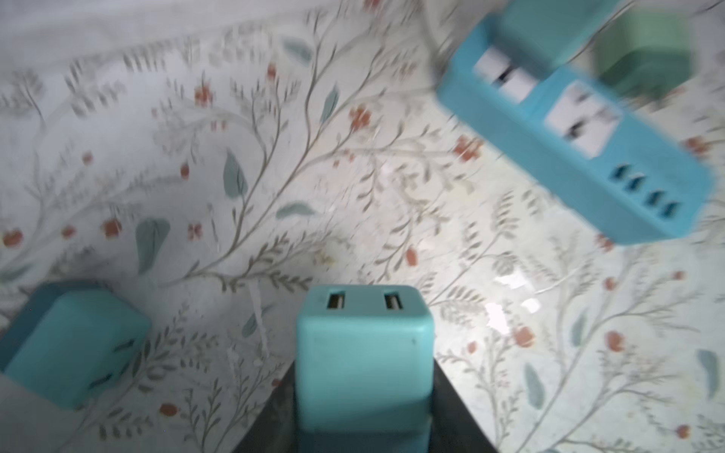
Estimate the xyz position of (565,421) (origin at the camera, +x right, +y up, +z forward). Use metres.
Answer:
(0.117, -0.105, 0.146)

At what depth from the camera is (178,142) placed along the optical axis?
16.5cm

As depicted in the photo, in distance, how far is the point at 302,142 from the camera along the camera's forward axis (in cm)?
16.9

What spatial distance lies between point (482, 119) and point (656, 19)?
0.430 feet

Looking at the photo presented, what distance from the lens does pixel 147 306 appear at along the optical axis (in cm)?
14.8

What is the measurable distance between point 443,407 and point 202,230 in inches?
6.09

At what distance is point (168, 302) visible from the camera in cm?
14.9

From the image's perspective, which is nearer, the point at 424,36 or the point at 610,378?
the point at 610,378

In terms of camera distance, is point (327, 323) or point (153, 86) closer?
point (327, 323)

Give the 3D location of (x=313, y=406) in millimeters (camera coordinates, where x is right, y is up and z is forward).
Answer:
(-14, -47, 71)

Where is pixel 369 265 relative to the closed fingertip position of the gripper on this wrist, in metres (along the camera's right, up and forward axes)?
(0.005, 0.028, 0.063)

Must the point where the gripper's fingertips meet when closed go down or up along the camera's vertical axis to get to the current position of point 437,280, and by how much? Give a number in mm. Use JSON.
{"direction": "up", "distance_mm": 20}

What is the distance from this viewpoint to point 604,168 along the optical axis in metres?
0.144

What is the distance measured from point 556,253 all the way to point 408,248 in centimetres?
9.6

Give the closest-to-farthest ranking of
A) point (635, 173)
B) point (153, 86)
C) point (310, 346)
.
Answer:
point (310, 346) → point (635, 173) → point (153, 86)

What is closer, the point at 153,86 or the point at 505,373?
the point at 505,373

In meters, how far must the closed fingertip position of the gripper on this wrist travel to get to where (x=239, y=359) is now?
0.089

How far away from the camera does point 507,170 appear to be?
0.565ft

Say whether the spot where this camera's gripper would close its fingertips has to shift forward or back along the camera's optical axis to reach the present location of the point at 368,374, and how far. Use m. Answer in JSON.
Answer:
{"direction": "back", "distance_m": 0.024}

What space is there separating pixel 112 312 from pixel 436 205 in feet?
0.618

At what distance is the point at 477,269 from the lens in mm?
159

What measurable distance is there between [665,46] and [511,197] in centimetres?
12.9

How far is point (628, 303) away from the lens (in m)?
0.160

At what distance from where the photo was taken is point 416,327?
0.070m

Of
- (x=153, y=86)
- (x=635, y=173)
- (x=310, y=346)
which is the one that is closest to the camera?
(x=310, y=346)

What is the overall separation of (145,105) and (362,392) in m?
0.211

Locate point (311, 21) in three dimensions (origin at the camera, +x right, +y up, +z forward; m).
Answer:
(-0.037, 0.139, 0.185)
